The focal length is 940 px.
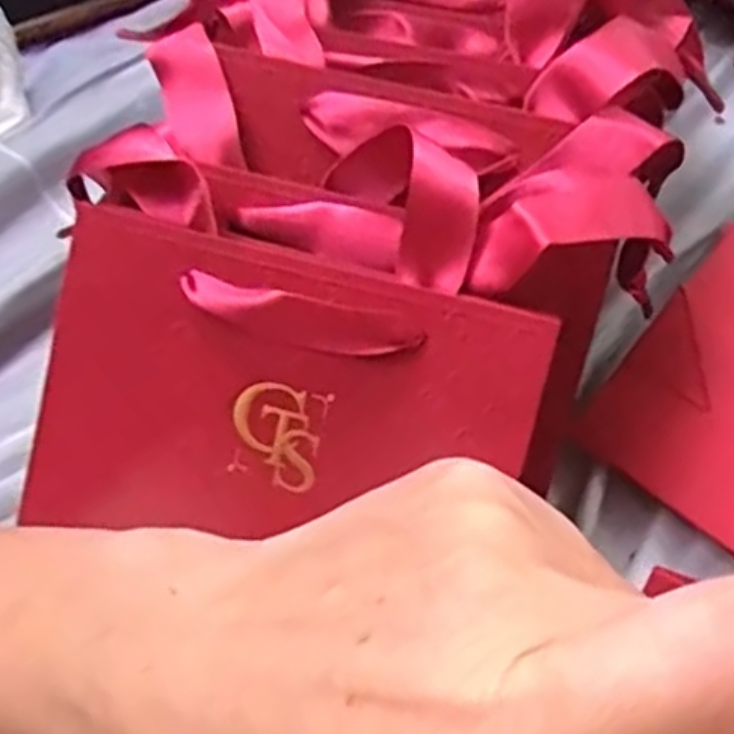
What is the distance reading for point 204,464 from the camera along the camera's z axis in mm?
272

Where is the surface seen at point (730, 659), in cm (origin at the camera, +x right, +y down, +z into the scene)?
(4.5, 3.6, 11.8)

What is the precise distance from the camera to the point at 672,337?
33.1cm

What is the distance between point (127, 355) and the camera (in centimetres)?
27.2

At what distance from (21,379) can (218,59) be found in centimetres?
13.5

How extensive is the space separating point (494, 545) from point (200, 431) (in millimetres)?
139

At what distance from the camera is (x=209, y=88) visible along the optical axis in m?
0.286

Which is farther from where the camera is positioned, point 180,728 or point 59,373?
point 59,373

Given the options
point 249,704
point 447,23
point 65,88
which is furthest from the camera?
point 65,88

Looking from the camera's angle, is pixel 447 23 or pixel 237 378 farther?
pixel 447 23

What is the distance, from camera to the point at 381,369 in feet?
0.856

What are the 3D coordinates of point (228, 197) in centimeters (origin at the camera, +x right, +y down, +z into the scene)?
(-4.1, -5.1, 27.8)

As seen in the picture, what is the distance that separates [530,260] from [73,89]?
255 millimetres

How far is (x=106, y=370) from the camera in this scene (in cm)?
27.3

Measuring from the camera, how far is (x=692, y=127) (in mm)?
442

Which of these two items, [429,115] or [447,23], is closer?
[429,115]

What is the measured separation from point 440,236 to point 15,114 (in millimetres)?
229

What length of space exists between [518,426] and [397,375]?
3.7 cm

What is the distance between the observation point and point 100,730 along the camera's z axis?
6.70 inches

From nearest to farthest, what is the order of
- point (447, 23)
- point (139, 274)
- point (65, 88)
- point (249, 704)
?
point (249, 704) → point (139, 274) → point (447, 23) → point (65, 88)

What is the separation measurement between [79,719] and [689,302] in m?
0.251

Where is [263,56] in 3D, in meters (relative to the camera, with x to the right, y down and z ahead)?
(-0.032, -0.097, 0.288)

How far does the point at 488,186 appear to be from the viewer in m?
0.272
